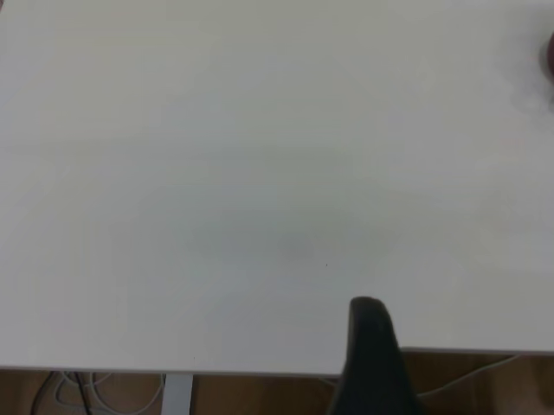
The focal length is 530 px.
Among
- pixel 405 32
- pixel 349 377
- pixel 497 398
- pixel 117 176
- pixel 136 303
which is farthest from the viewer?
pixel 497 398

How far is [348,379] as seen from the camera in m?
0.091

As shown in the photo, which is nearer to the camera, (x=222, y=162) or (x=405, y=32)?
(x=222, y=162)

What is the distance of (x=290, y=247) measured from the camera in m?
0.493

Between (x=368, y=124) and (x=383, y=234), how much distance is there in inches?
4.84

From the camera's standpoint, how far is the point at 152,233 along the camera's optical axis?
19.66 inches

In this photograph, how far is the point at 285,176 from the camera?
0.524 metres

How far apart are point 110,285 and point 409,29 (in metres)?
0.421

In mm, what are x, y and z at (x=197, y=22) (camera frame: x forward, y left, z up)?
(605, 96, 218)

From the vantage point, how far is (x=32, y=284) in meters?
0.479

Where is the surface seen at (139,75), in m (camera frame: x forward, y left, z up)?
(0.574, 0.154, 0.149)

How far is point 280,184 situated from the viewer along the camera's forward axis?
52.1cm

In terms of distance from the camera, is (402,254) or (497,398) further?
(497,398)

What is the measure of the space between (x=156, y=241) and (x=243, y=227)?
0.082 meters

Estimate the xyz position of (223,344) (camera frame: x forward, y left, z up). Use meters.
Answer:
(0.457, 0.051, -0.113)

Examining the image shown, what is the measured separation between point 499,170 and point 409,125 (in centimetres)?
9.8

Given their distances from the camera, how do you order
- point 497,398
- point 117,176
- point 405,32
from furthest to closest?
point 497,398 → point 405,32 → point 117,176

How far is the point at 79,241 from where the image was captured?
496mm

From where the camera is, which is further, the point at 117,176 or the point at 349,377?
the point at 117,176

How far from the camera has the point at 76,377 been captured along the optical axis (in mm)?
1369

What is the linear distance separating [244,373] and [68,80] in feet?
1.181

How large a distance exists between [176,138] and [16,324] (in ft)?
0.741

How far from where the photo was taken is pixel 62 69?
0.577 metres
